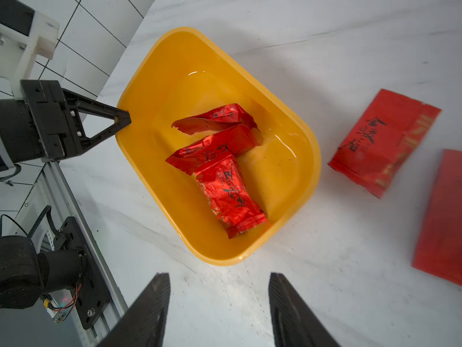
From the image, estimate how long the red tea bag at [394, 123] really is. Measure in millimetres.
About 101 mm.
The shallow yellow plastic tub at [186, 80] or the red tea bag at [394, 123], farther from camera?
The shallow yellow plastic tub.
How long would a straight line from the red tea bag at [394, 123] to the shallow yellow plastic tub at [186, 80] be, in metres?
About 0.27 m.
